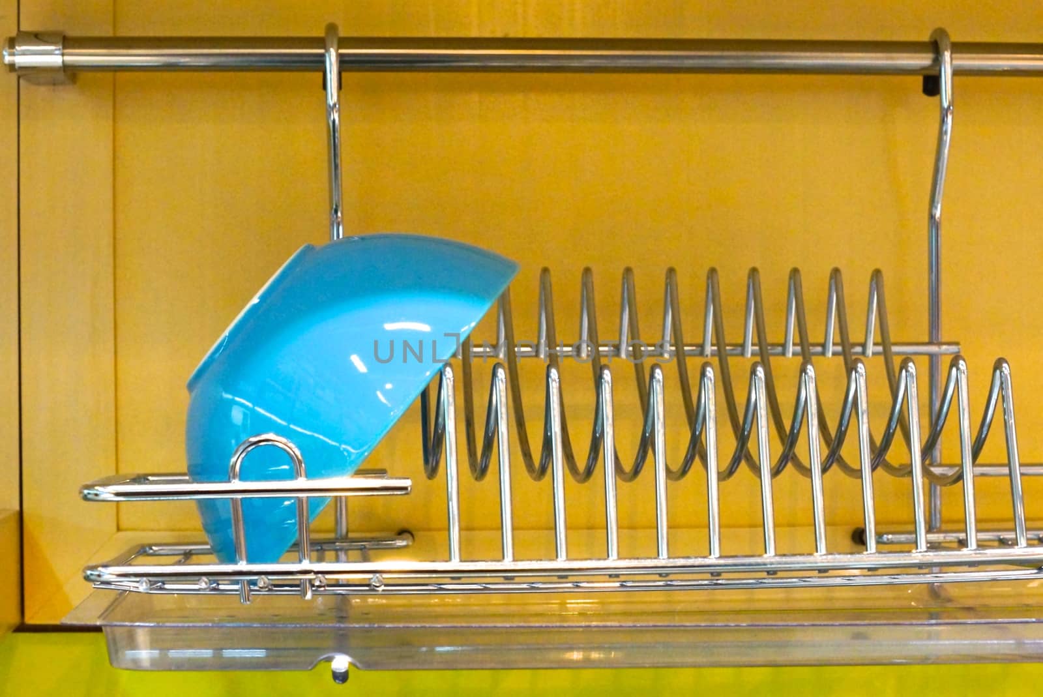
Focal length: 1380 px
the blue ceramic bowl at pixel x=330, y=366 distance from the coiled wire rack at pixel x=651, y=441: 165 mm
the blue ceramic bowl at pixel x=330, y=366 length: 148 mm
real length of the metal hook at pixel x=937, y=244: 262 mm
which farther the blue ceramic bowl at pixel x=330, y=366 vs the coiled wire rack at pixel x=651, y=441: the coiled wire rack
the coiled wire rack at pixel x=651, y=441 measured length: 412 mm
